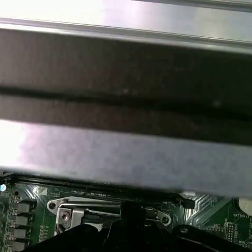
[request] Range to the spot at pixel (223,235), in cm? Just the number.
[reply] 17.3
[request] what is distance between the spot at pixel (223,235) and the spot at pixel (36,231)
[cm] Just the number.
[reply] 15.6
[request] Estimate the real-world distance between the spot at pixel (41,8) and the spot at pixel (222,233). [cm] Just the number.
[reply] 26.4
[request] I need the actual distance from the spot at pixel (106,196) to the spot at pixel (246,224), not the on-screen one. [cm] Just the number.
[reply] 11.9
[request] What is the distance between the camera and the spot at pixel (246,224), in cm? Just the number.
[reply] 17.4
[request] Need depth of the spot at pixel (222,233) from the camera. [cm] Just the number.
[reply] 17.3
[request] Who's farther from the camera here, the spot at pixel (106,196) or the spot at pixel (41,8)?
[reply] spot at pixel (41,8)
